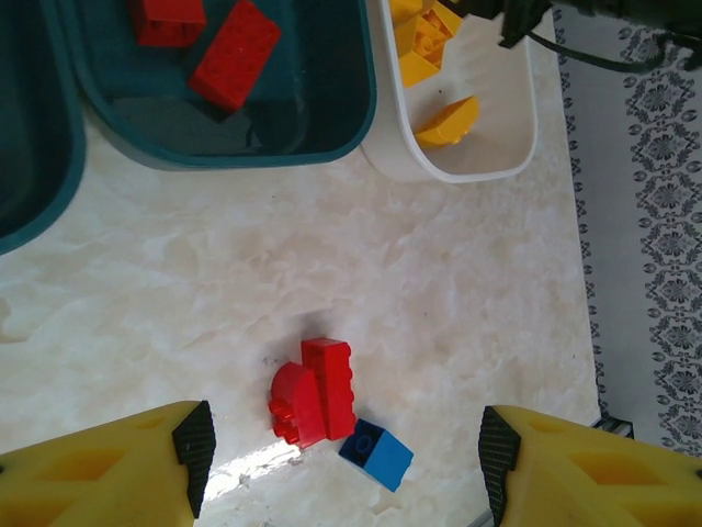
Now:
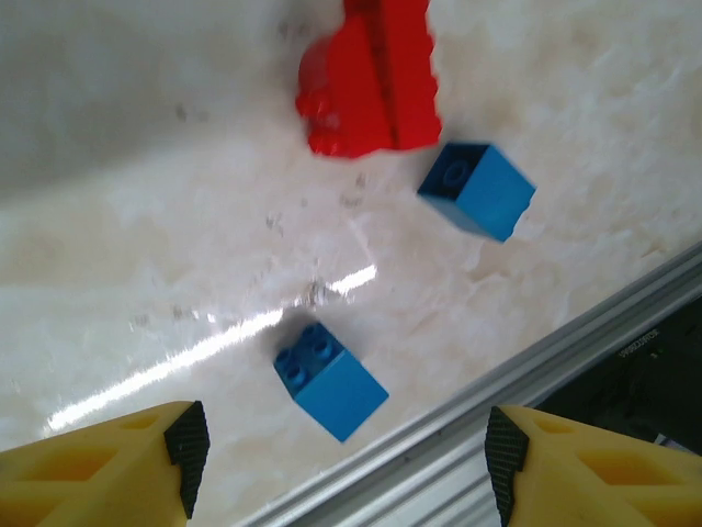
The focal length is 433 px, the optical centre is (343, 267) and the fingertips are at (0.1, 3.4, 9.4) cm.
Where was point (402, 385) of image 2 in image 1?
out of view
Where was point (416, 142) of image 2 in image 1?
[340, 431]
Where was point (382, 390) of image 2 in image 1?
out of view
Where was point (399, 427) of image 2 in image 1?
out of view
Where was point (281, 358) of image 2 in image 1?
out of view
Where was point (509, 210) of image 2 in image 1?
[397, 470]
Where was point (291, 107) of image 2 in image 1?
[264, 405]
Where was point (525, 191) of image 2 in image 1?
[408, 456]
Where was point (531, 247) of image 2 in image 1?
[415, 485]
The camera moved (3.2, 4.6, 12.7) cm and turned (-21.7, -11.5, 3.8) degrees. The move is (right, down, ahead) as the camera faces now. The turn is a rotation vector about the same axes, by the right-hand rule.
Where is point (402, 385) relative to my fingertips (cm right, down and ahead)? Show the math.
Same point in image 1: out of view, so can't triangulate
Estimated depth ≈ 24.7 cm
Right of the camera = (x - centre x) * depth / focal length = (402 - 343) * 24.7 / 433 = 3.4 cm
Down from the camera = (y - centre y) * depth / focal length = (385 - 267) * 24.7 / 433 = 6.7 cm
From the fingertips = (right, down, depth) - fingertips = (3.4, 6.7, 24.7) - (0.1, 3.4, 9.4) = (3.3, 3.3, 15.3) cm
Between the fingers? no
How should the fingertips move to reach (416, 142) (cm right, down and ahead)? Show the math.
Same point in image 1: (340, 431)
Lens distortion: small
Without the rotation = (340, 431) rotated by (21.7, 11.5, -3.8) degrees = (431, 258)
Shift in y = 258 - 142 = 116 px
Pixels from centre = 258 - 267 = -9 px
Depth = (focal length * move down - pixels from centre * move ahead) / shift = (433 * 4.6 - (-9) * 12.7) / 116 = (1991.8 - (-114.3)) / 116 = 2106.1 / 116 = 18.2 cm
Right of the camera = (x - centre x) * depth / focal length = (416 - 343) * 18.2 / 433 = 3.1 cm
Down from the camera = (y - centre y) * depth / focal length = (142 - 267) * 18.2 / 433 = -5.3 cm
From the fingertips = (right, down, depth) - fingertips = (3.1, -5.3, 18.2) - (0.1, 3.4, 9.4) = (3.0, -8.7, 8.8) cm
Between the fingers? no
